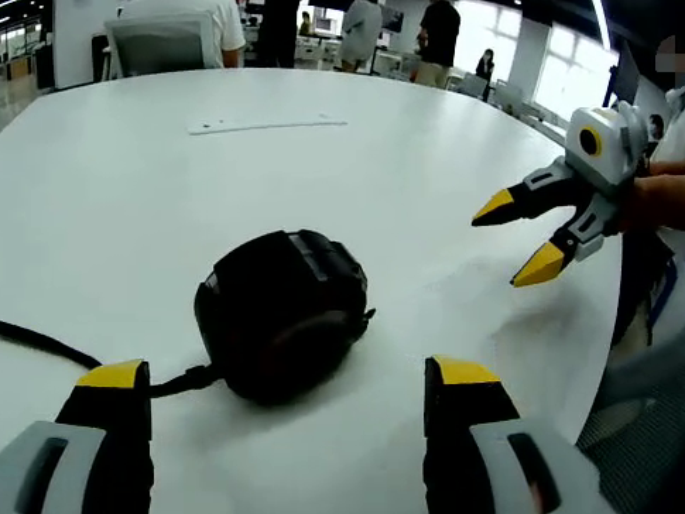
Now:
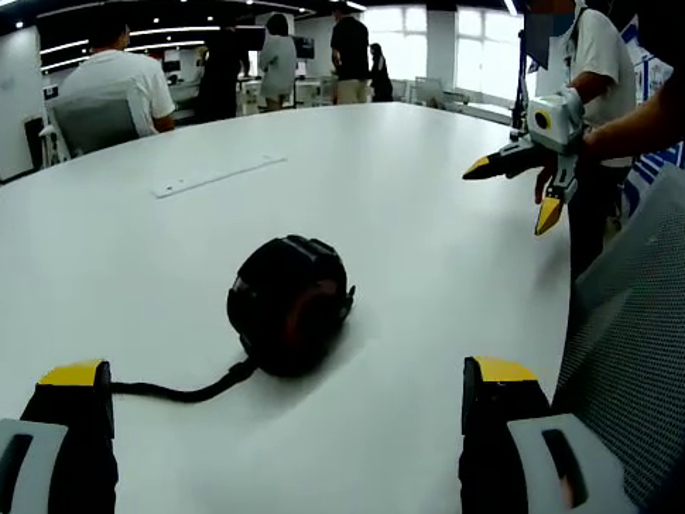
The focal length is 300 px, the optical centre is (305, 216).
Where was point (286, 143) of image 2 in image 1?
[348, 107]
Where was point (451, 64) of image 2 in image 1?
[534, 77]
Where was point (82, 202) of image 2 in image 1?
[114, 123]
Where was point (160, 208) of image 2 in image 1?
[188, 145]
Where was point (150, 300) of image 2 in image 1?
[136, 250]
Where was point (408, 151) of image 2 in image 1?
[477, 153]
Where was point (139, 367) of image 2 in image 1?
[95, 328]
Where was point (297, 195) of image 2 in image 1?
[343, 168]
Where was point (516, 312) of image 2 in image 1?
[544, 392]
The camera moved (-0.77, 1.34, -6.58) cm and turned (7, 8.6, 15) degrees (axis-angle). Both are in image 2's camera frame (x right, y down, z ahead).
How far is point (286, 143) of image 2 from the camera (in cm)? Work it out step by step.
Same point in image 1: (348, 107)
Lens distortion: small
Corrected for the turn = (348, 107) rotated by (-7, -8.6, -15) degrees = (279, 146)
Shift in x = 279 - 286 = -7 px, too small to triangulate
Estimated depth ≈ 78.1 cm
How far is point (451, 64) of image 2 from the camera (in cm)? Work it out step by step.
Same point in image 1: (534, 77)
Lens distortion: too large to triangulate
Estimated depth ≈ 448.5 cm
